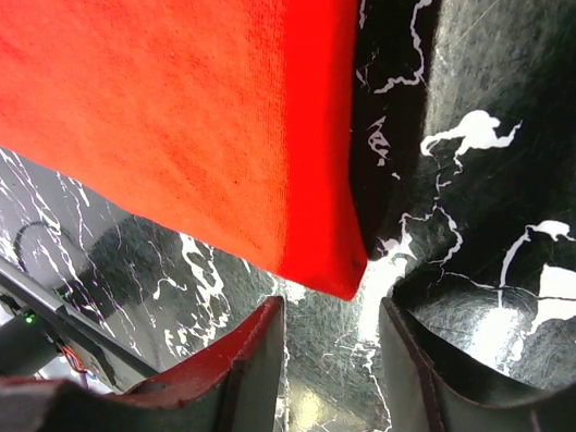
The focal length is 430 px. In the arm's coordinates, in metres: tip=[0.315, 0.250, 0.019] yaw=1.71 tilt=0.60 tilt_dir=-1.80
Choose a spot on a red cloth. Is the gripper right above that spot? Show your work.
Red cloth: pixel (194, 102)
Going straight down, the gripper lands at: (348, 285)
Gap right in the picture ≈ -0.034 m
Gap up in the picture ≈ 0.068 m
Picture right, in the arm's axes = (cos(yaw), sin(yaw)) = (cos(1.71), sin(1.71)) = (-0.139, 0.990)
Picture up, in the arm's axes = (-sin(yaw), cos(yaw)) = (-0.990, -0.139)
Move = gap right × picture right + gap up × picture up = -0.034 × (-0.139, 0.990) + 0.068 × (-0.990, -0.139) = (-0.063, -0.043) m
Goal = tip + move = (0.315, 0.250) + (-0.063, -0.043) = (0.252, 0.207) m
Distance to move = √((-0.063)² + (-0.043)²) = 0.076 m
Lined up (within 0.02 m)? 0.076 ≥ 0.02, so no
